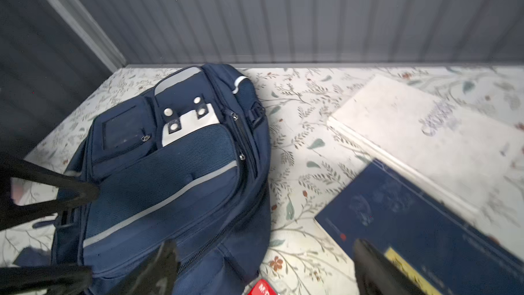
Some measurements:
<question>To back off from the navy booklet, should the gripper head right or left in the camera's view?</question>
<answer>left</answer>
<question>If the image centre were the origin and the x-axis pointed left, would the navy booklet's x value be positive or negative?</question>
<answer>negative</answer>
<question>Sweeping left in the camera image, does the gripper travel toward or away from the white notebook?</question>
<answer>away from</answer>
